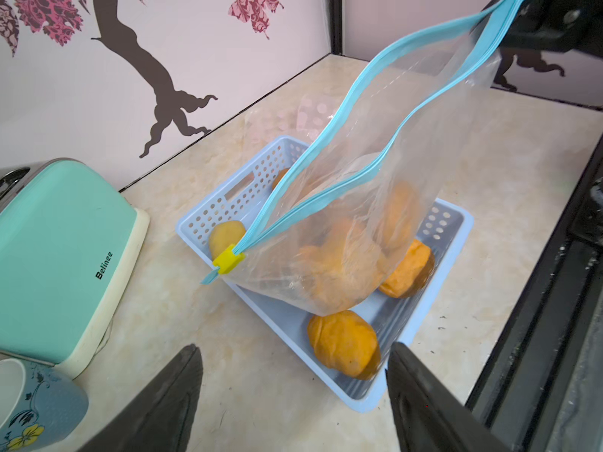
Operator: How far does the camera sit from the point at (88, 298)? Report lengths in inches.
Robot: About 13.9 inches.
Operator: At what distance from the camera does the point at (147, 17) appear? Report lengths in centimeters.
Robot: About 50.6 centimeters.
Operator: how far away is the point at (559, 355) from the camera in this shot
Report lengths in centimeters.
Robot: About 30.3 centimeters.
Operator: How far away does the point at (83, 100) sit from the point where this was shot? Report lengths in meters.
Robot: About 0.483 meters.
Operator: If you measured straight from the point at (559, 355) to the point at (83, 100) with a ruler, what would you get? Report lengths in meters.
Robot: About 0.843 meters.
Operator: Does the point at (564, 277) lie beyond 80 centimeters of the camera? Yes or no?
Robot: No.
